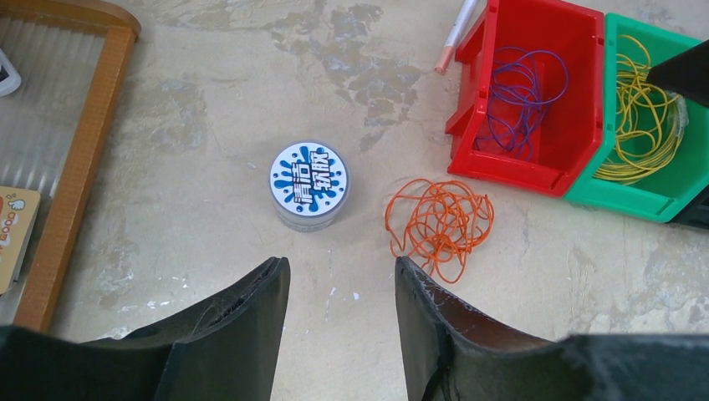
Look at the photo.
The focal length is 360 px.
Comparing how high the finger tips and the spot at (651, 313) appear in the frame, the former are higher.
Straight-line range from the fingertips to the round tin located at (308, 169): 14 cm.
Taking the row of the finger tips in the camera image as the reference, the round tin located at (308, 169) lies above it.
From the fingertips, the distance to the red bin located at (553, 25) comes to 35 cm.
